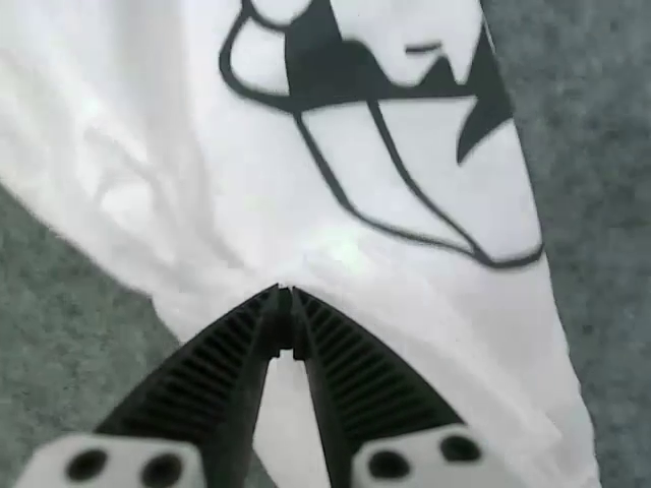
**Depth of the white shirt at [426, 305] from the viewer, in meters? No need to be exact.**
I'd say 0.15 m.

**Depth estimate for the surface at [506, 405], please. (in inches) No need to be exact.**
It's roughly 6 in from the lens.

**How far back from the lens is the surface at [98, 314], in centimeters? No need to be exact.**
I'd say 17 cm.

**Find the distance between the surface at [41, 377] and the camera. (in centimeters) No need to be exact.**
Depth: 18 cm.

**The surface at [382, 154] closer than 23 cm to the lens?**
Yes.

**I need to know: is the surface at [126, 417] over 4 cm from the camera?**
Yes.

